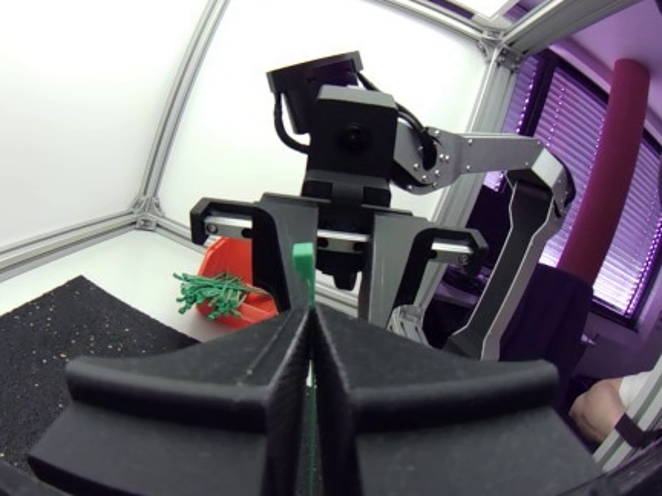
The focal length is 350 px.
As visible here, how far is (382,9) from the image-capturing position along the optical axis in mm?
695

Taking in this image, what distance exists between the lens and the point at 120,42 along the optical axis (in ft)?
1.56

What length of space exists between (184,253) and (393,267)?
28.90 inches

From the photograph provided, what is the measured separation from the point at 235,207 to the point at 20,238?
1.735ft

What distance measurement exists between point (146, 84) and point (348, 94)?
26.84 inches

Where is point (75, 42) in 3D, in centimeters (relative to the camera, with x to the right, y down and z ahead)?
(-40.5, -32.2, 36.9)

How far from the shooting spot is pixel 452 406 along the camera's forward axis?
0.04 metres

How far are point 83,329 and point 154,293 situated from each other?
0.648ft

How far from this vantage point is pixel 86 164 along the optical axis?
1.804ft

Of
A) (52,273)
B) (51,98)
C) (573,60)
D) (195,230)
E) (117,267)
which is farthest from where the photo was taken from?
(573,60)

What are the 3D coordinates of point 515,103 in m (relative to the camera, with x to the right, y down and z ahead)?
(1.501, -1.119, 2.329)

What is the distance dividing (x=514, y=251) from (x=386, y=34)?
23.74 inches

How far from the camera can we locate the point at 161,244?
0.77 meters

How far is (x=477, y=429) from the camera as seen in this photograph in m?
0.04

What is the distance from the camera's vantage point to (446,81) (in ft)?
2.43

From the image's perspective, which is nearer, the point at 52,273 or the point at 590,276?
the point at 52,273

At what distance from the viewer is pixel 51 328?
339 mm

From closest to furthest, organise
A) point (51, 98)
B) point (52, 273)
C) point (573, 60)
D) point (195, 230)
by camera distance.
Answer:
point (195, 230)
point (51, 98)
point (52, 273)
point (573, 60)

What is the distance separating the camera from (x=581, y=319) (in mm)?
989

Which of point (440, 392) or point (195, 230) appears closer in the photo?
point (440, 392)

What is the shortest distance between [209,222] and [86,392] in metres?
0.15

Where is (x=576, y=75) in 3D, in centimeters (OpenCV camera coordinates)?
(208.1, -136.0, 208.9)
